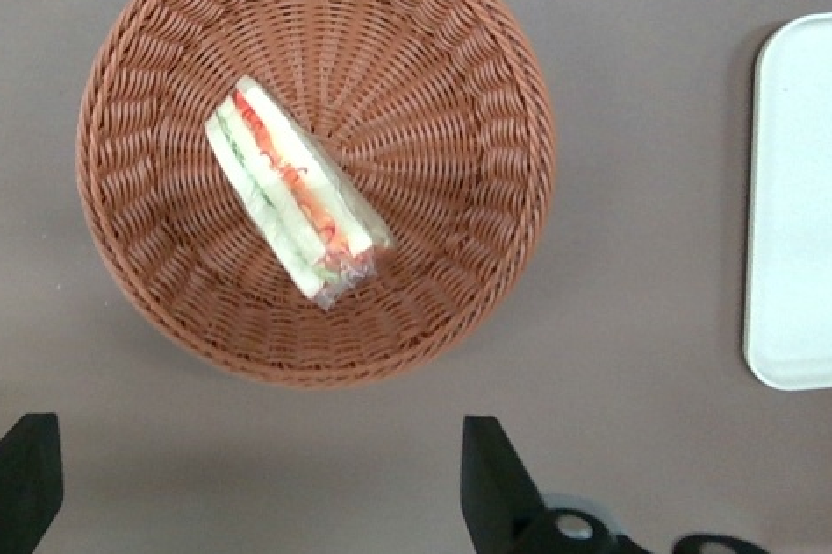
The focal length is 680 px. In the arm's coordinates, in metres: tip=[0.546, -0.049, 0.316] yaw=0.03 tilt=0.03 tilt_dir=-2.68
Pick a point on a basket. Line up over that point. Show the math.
Basket: pixel (455, 42)
Going straight down, the gripper lands at: (301, 239)
Offset right in the image ≈ 0.094 m
Offset up in the image ≈ 0.105 m
Image right, in the arm's axes = (cos(yaw), sin(yaw)) = (cos(0.03), sin(0.03)) = (1.000, 0.030)
Image up, in the arm's axes = (-sin(yaw), cos(yaw)) = (-0.030, 1.000)
Move = offset right × image right + offset up × image up = 0.094 × (1.000, 0.030) + 0.105 × (-0.030, 1.000) = (0.091, 0.108) m
New position = tip + move = (0.546, -0.049) + (0.091, 0.108) = (0.637, 0.059) m
Distance to move = √(0.091² + 0.108²) = 0.141 m
Lined up to begin with (within 0.02 m)? 0.141 ≥ 0.02, so no
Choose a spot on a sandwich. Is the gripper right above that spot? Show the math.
Sandwich: pixel (297, 195)
Going straight down, the gripper lands at: (301, 239)
Offset right in the image ≈ -0.003 m
Offset up in the image ≈ 0.021 m
Image right, in the arm's axes = (cos(yaw), sin(yaw)) = (cos(0.03), sin(0.03)) = (1.000, 0.030)
Image up, in the arm's axes = (-sin(yaw), cos(yaw)) = (-0.030, 1.000)
Move = offset right × image right + offset up × image up = -0.003 × (1.000, 0.030) + 0.021 × (-0.030, 1.000) = (-0.004, 0.021) m
New position = tip + move = (0.546, -0.049) + (-0.004, 0.021) = (0.542, -0.028) m
Distance to move = √((-0.004)² + 0.021²) = 0.021 m
Lined up (within 0.02 m)? 0.021 ≥ 0.02, so no
